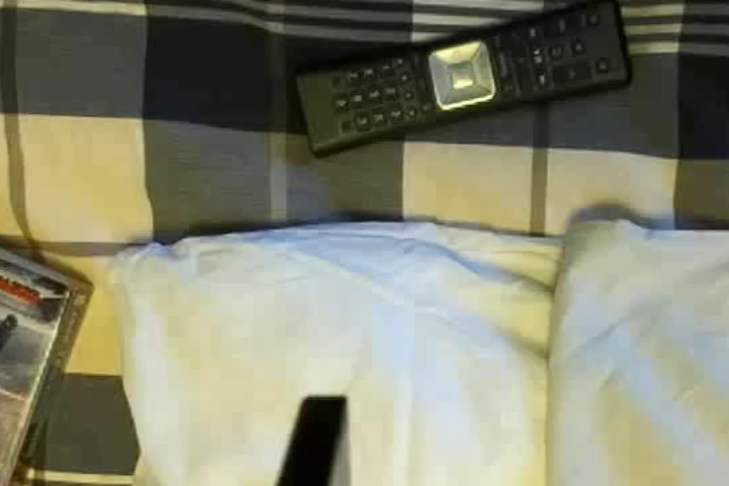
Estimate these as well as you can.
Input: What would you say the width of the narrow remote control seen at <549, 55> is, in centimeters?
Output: 4cm
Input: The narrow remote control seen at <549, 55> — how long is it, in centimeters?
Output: 18cm
